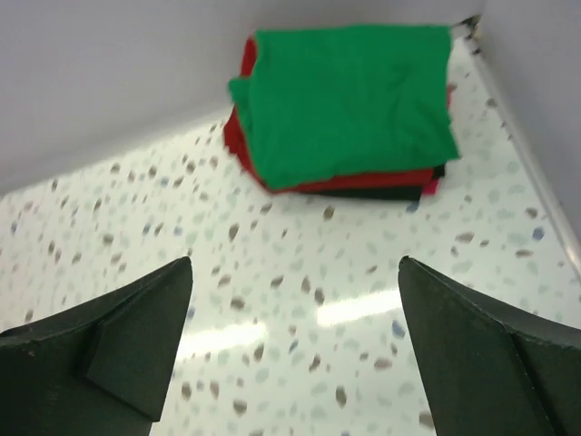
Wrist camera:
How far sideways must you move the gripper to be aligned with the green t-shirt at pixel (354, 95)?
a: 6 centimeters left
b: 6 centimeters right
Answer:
b
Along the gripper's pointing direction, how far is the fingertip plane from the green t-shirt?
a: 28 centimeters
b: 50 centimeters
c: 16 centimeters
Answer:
a
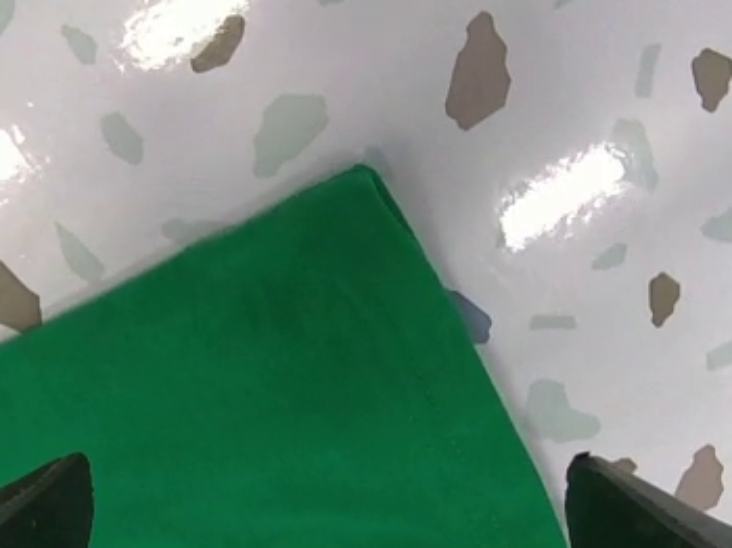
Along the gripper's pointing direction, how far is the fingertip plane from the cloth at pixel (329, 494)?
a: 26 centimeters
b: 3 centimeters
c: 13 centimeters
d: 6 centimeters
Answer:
b
